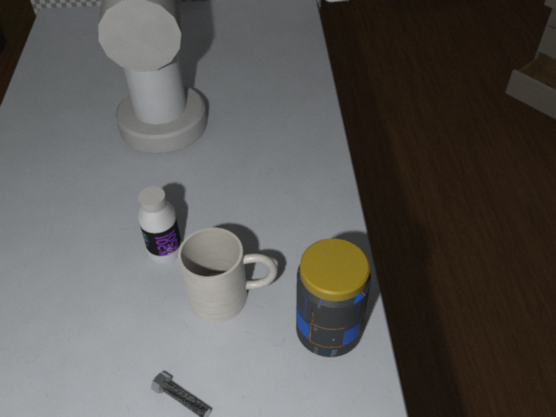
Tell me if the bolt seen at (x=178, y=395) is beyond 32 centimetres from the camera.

Yes.

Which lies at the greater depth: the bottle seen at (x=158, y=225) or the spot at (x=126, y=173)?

The spot at (x=126, y=173).

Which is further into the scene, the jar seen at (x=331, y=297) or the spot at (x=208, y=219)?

The spot at (x=208, y=219).

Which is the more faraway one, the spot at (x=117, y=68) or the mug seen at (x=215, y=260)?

The spot at (x=117, y=68).

